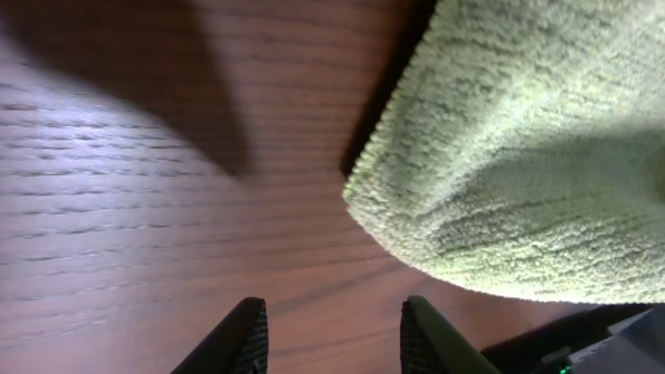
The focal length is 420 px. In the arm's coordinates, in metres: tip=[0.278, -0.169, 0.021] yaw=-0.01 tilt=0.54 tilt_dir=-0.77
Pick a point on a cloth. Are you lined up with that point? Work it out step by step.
Cloth: at (570, 127)
Where the gripper would land: (273, 205)
Gap right in the image ≈ 0.099 m
Gap up in the image ≈ 0.001 m
Image right, in the arm's axes = (cos(yaw), sin(yaw)) = (cos(-0.01), sin(-0.01)) = (1.000, -0.010)
Image up, in the arm's axes = (-sin(yaw), cos(yaw)) = (0.010, 1.000)
Move = gap right × image right + gap up × image up = 0.099 × (1.000, -0.010) + 0.001 × (0.010, 1.000) = (0.099, 0.000) m
New position = tip + move = (0.278, -0.169) + (0.099, 0.000) = (0.377, -0.169) m
Distance to move = √(0.099² + 0.000²) = 0.099 m
Lined up (within 0.02 m)? 0.099 ≥ 0.02, so no
